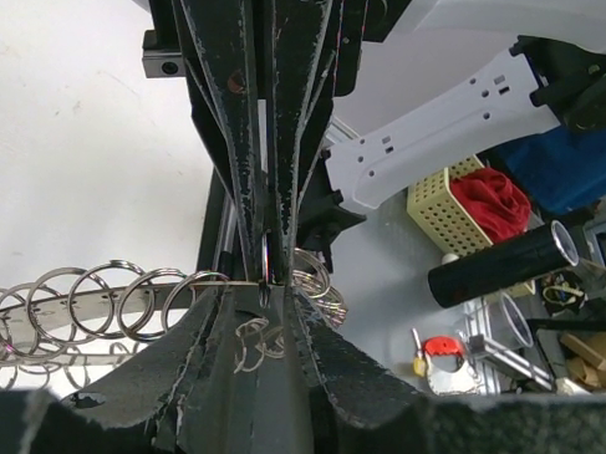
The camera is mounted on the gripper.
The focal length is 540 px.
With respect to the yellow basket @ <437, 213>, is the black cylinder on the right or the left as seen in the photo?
right
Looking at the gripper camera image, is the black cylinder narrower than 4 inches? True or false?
true
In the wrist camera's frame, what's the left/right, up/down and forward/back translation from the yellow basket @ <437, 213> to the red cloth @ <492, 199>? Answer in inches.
5.3 right; 1.1 up; 4.0 forward
